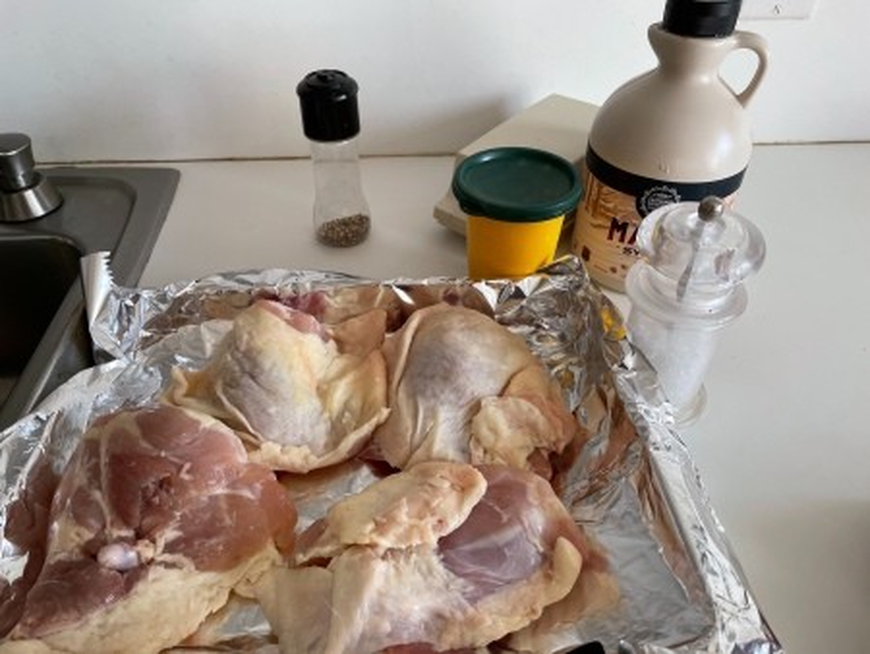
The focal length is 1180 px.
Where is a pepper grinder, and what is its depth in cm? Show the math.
Location: (689, 293)
Opposite edges: (675, 422), (706, 198)
Size in pixels = sqrt((706 - 675)**2 + (422 - 198)**2) = 226 px
Physical size ~ 14.7 cm
Depth = focal length * physical size / size in pixels = 1180 * 14.7 / 226 = 76.8 cm
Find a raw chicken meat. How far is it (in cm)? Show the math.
Location: (294, 386)
Opposite edges: (173, 384), (385, 387)
Size in pixels = sqrt((385 - 173)**2 + (387 - 384)**2) = 212 px
Physical size ~ 13.9 cm
Depth = focal length * physical size / size in pixels = 1180 * 13.9 / 212 = 77.4 cm
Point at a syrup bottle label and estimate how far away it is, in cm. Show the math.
Location: (625, 213)
Opposite edges: (573, 244), (743, 171)
Size in pixels = sqrt((743 - 573)**2 + (244 - 171)**2) = 185 px
Physical size ~ 13.2 cm
Depth = focal length * physical size / size in pixels = 1180 * 13.2 / 185 = 84.2 cm
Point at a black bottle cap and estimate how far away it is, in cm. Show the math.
Location: (329, 105)
Opposite edges: (321, 70), (337, 140)
Size in pixels = sqrt((337 - 321)**2 + (140 - 70)**2) = 72 px
Physical size ~ 5.1 cm
Depth = focal length * physical size / size in pixels = 1180 * 5.1 / 72 = 83.6 cm
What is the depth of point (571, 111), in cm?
98.7
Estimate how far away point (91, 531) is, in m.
0.703
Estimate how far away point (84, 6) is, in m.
0.952
